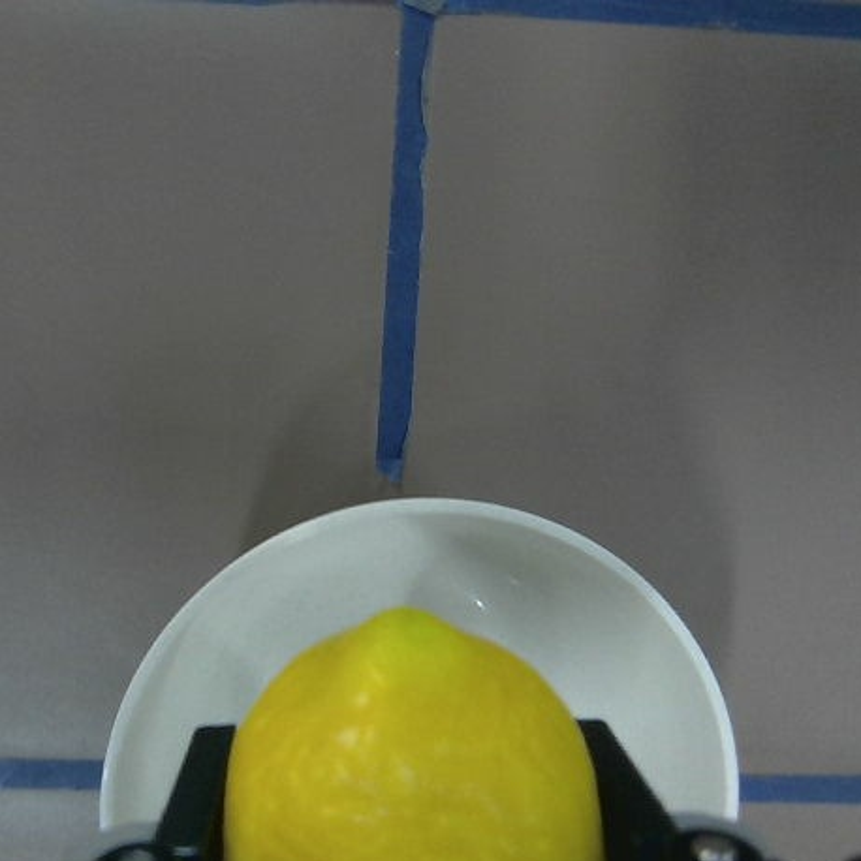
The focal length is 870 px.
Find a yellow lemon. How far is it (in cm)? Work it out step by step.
Position in the image: (410, 766)
Opposite edges: (232, 754), (587, 754)
Size in pixels = 587 - 232 = 355 px
Actual size: about 5.7 cm
Depth = focal length * actual size / size in pixels = 870 * 5.7 / 355 = 14.0 cm
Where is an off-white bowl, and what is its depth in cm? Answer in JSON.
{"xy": [506, 574], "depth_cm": 25.4}
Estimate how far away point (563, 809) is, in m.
0.131
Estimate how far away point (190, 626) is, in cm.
21.3
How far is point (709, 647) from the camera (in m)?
0.279
